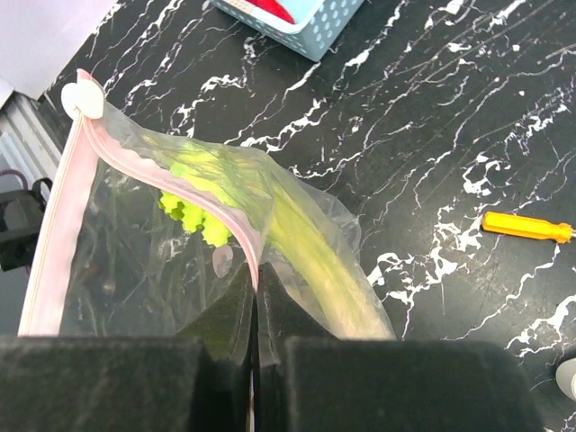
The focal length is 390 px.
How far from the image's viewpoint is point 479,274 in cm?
38.2

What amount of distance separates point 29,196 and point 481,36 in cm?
52.4

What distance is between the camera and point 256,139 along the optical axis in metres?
0.48

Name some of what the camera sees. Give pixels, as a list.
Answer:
- bag (148, 270)
- zipper (56, 225)

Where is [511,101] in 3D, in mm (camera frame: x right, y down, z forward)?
(220, -113, 399)

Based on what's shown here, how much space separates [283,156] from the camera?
465 millimetres

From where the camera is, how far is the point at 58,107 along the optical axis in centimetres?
60.7

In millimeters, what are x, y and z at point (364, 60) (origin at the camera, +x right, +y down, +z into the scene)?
(87, -178, 454)

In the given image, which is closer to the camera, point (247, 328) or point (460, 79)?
point (247, 328)

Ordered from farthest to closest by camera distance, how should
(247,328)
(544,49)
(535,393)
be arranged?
(544,49) > (535,393) > (247,328)

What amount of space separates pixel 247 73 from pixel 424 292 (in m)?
0.34

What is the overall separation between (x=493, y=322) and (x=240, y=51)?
1.396ft

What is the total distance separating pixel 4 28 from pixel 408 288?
26.33 inches

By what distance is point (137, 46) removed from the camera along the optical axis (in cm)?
57.0

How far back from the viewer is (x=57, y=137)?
60.0 cm

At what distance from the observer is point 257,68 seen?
49.7 centimetres

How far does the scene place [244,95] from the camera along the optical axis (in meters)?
0.50

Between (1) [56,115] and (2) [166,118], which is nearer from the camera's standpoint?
(2) [166,118]
